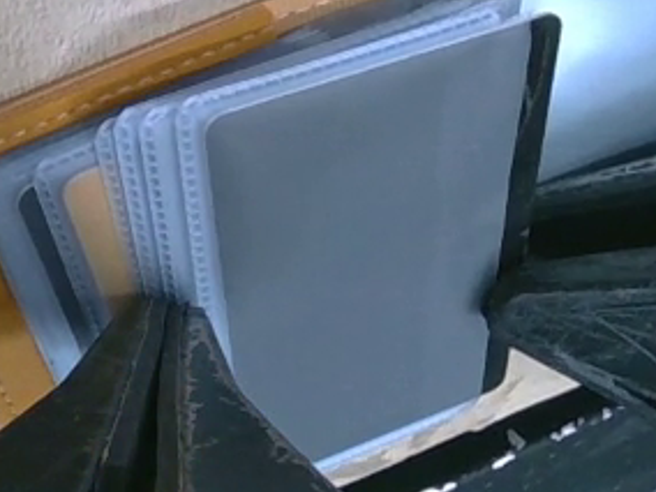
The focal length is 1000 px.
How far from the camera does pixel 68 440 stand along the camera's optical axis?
0.09 m

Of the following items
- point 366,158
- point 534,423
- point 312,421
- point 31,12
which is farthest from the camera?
point 534,423

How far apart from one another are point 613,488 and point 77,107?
24.1 centimetres

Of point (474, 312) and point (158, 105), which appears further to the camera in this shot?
point (474, 312)

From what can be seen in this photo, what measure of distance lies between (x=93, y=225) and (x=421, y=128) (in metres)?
0.05

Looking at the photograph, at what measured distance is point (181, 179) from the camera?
13.3 cm

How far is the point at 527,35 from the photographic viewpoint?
0.15 meters

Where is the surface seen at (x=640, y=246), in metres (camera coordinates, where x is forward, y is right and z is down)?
(0.179, 0.053, 0.000)

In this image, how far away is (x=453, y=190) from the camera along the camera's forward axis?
0.16 metres

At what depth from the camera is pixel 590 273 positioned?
0.17 m

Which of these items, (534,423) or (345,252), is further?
(534,423)

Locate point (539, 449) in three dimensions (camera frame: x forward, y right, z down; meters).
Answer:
(0.276, 0.055, 0.053)

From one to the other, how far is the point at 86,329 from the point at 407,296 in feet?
0.18

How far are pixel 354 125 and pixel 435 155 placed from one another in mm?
17

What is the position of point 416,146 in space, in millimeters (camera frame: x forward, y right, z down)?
(149, 13, -15)

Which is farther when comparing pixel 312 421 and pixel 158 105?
pixel 312 421

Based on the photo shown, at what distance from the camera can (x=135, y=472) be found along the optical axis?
89 millimetres

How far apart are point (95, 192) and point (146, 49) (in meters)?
0.02

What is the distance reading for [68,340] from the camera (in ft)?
0.49

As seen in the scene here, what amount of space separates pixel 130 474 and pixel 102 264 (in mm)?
58

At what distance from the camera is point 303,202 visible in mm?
145

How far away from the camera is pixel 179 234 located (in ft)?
0.46

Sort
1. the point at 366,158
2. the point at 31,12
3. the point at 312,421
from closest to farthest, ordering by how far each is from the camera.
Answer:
the point at 31,12, the point at 366,158, the point at 312,421
